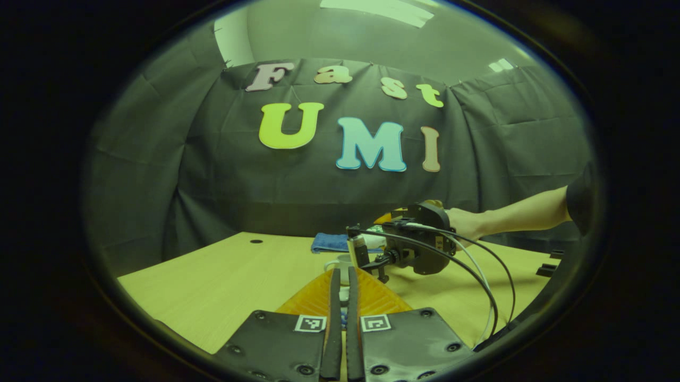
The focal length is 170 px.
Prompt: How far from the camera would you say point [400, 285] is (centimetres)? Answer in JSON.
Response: {"estimate_cm": 34.7}

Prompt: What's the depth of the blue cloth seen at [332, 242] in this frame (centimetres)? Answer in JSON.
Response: {"estimate_cm": 64.8}

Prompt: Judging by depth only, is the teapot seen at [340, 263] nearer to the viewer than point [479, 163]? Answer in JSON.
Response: {"estimate": true}

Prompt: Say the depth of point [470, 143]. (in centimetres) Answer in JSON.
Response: {"estimate_cm": 87.0}

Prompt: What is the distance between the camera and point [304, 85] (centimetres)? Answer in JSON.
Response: {"estimate_cm": 86.7}

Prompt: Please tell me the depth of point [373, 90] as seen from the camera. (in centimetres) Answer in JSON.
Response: {"estimate_cm": 90.7}

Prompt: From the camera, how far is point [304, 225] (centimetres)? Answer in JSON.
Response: {"estimate_cm": 82.8}

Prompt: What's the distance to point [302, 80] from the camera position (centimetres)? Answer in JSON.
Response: {"estimate_cm": 87.0}

